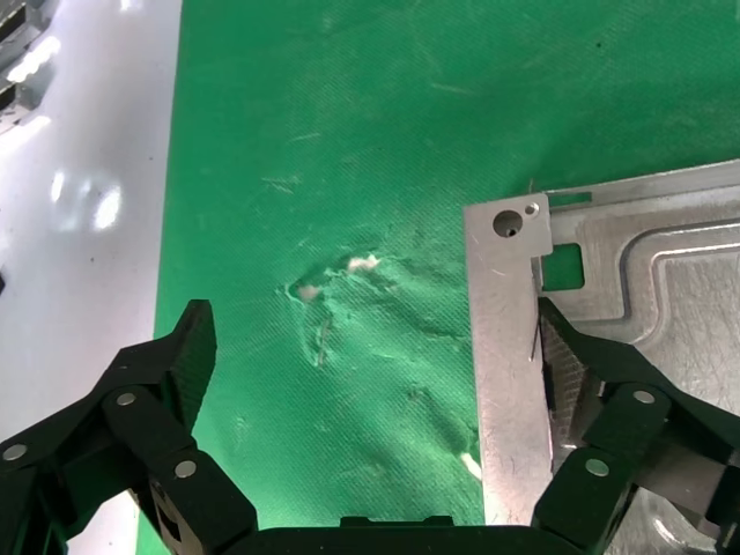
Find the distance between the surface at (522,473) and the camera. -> 0.146 m, roughly.
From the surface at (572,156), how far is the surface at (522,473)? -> Approximately 0.102 m.
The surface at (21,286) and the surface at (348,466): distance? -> Roughly 0.422 m.
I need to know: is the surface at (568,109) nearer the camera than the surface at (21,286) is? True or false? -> True.
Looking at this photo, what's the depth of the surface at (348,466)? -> Depth: 0.188 m.
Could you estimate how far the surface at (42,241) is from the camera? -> It's about 0.444 m away.
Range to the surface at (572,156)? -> About 0.171 m from the camera.
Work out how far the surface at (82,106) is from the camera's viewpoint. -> It's 0.447 m away.
